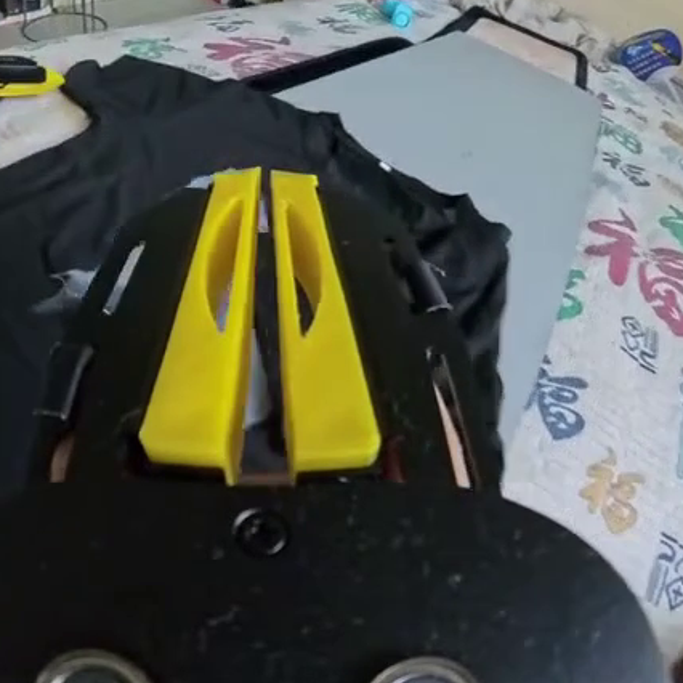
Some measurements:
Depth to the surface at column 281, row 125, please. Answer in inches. It's about 23.0in away.
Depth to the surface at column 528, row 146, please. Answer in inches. It's about 31.0in away.
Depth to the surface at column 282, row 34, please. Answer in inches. It's about 34.5in away.
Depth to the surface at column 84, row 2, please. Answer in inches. It's about 70.2in away.
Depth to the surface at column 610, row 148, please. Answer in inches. It's about 36.8in away.
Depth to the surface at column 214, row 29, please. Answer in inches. It's about 31.9in away.
